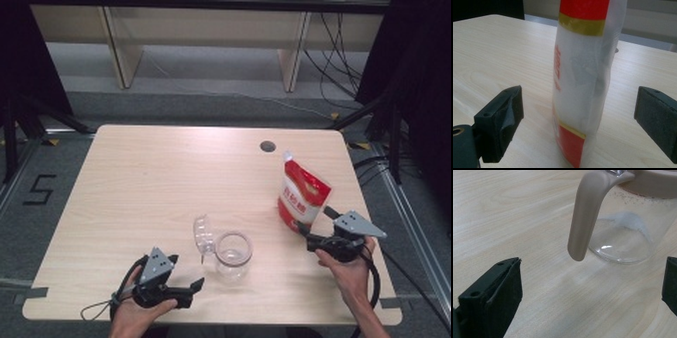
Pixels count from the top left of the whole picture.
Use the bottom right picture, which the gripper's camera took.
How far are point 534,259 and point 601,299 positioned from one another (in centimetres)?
7.1

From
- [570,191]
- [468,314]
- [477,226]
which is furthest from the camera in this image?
[570,191]

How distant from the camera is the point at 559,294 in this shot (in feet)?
0.508

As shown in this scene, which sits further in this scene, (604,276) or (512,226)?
(512,226)

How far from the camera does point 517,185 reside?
250mm

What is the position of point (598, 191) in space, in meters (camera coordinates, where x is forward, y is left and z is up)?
(0.106, -0.019, 0.036)

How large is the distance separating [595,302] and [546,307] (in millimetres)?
40

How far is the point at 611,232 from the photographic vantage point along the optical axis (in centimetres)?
15.3

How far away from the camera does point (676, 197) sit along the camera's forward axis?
11.6 cm

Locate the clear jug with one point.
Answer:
(637, 206)

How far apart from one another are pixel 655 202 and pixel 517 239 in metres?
0.130

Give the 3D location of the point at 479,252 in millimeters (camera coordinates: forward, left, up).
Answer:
(176, 78, 1)

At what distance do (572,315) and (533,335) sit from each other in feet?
0.104

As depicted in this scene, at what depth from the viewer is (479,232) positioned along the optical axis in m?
0.192

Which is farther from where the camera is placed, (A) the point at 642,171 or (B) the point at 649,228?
(B) the point at 649,228

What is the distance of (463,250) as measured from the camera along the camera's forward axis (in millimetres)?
176

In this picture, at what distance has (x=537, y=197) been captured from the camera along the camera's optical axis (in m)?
0.238

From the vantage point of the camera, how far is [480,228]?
0.196m
